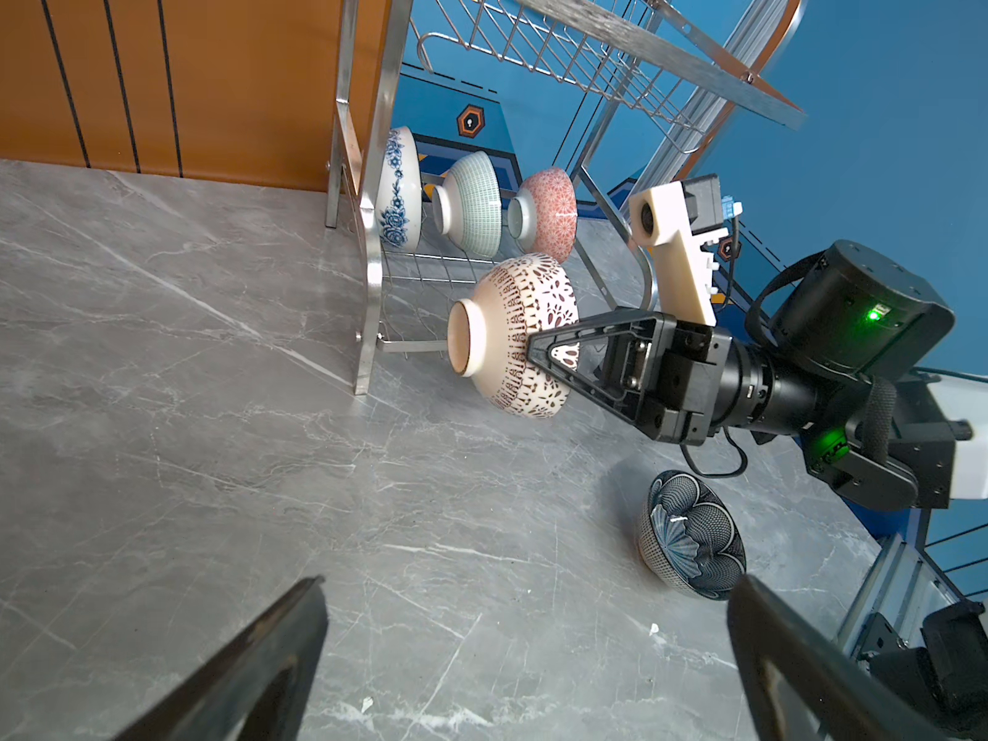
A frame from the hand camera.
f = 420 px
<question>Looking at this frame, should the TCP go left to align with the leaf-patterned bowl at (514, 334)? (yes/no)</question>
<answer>yes</answer>
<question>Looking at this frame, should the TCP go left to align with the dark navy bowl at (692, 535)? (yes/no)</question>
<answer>no</answer>
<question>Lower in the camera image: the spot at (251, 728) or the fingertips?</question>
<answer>the spot at (251, 728)</answer>
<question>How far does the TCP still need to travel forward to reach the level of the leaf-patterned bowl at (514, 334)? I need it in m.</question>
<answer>0.175 meters</answer>
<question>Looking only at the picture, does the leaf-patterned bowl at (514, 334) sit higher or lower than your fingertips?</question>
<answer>higher</answer>
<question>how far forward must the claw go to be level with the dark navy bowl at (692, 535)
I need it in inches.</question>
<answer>10.0 inches</answer>
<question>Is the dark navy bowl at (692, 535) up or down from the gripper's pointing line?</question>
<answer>down</answer>
